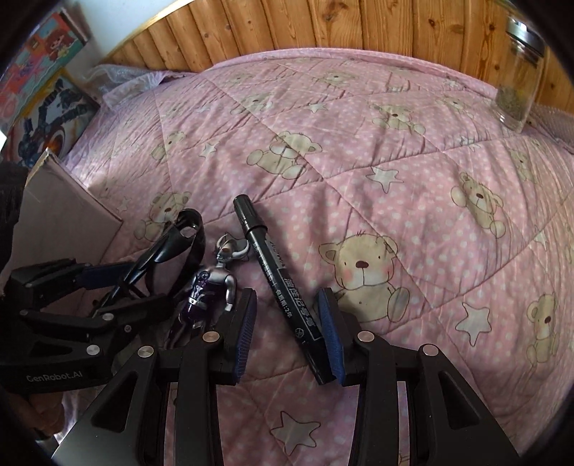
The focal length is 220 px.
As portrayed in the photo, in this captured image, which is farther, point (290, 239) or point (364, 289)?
point (290, 239)

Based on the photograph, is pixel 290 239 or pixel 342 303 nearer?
pixel 342 303

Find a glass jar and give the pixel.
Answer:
(517, 82)

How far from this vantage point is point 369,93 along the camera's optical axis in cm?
22.0

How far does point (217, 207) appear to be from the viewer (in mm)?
173

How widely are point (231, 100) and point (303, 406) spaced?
353 millimetres

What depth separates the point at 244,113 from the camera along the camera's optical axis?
24.2cm

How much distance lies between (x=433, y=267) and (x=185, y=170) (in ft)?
0.773

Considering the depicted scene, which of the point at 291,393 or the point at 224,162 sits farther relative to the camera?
the point at 224,162

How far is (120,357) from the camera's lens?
12.1cm

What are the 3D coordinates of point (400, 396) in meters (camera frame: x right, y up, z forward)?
(0.062, -0.085, 0.083)

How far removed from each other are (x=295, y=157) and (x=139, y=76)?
26.51 inches

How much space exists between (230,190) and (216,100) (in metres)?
0.214

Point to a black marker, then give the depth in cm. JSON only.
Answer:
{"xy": [280, 283], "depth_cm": 12.1}

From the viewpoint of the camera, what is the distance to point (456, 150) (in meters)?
0.153

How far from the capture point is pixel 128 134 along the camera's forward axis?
0.332 m

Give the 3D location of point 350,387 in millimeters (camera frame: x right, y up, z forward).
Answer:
(35, -79, 95)

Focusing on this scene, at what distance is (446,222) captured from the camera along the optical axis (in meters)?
0.125

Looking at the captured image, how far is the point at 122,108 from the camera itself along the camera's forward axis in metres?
0.439
